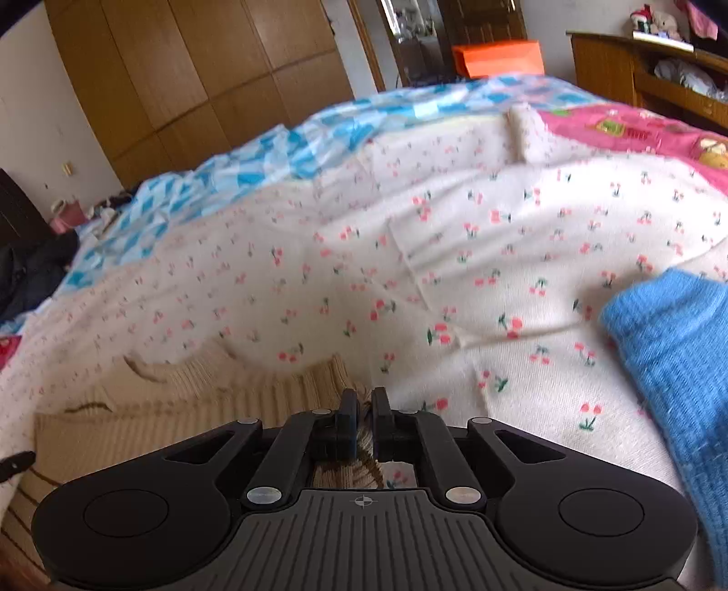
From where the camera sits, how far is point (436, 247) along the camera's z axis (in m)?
0.259

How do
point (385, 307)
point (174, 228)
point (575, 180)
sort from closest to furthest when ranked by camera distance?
point (385, 307)
point (575, 180)
point (174, 228)

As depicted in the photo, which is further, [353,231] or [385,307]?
[353,231]

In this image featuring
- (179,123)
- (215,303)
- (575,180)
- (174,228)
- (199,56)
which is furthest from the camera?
(179,123)

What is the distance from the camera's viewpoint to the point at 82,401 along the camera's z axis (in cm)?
23.7

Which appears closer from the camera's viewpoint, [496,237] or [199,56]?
[496,237]

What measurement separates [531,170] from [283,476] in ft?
0.972

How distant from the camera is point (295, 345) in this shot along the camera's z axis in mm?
235

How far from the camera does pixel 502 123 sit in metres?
0.416

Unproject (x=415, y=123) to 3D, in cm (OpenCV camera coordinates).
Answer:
(8.0, -30.0, 47.2)

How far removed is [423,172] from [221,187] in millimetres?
402

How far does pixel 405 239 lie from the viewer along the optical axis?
0.914 ft

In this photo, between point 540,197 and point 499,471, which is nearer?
point 499,471

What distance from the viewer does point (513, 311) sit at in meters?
0.182

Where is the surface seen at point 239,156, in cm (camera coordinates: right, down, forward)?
(-35.0, -44.3, 83.1)

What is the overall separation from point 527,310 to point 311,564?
177 millimetres

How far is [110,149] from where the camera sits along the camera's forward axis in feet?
5.271

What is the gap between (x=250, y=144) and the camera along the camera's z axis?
91.4cm

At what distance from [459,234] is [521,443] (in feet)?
0.706

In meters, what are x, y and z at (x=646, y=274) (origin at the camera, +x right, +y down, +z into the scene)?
(0.181, -0.025, 0.161)

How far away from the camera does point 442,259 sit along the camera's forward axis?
0.802 feet

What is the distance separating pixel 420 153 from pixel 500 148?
10.6 cm

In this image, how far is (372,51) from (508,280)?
8.928ft
